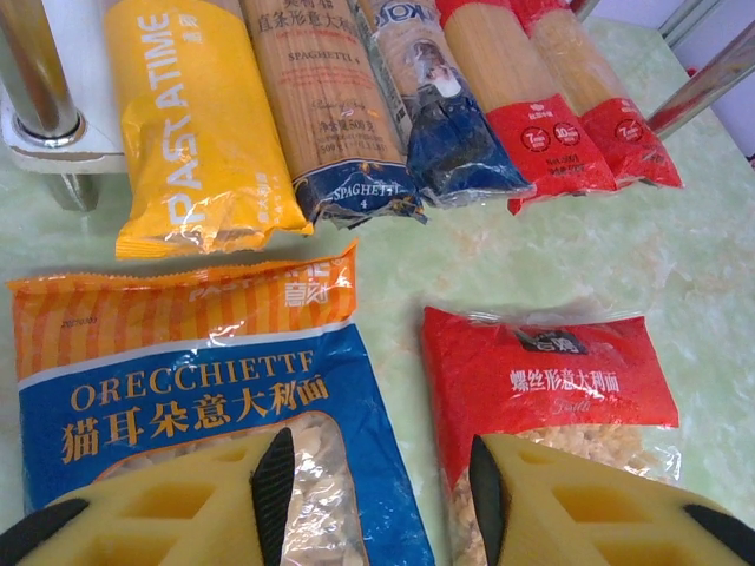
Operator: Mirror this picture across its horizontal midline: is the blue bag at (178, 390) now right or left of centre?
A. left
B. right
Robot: A. left
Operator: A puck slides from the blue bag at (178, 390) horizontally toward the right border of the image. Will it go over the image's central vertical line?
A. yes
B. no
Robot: A. yes
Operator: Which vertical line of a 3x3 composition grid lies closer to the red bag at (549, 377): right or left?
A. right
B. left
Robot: A. right
